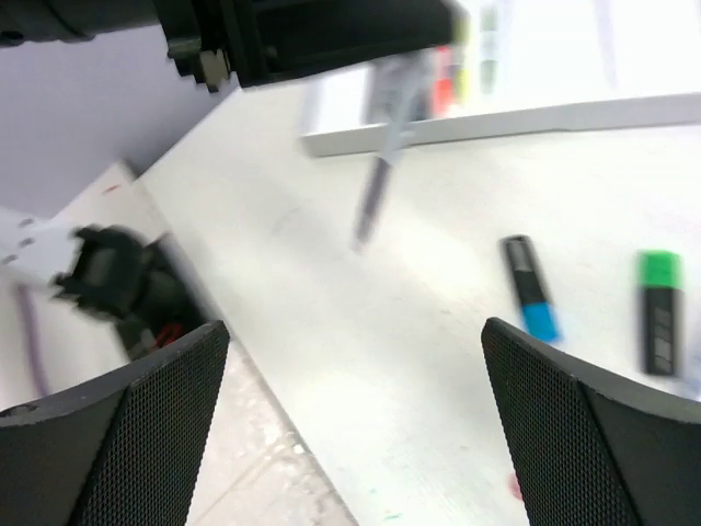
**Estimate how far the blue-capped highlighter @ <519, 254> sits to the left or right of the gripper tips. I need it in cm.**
right: 15 cm

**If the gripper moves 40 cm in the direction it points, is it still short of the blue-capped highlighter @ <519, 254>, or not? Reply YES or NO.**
NO

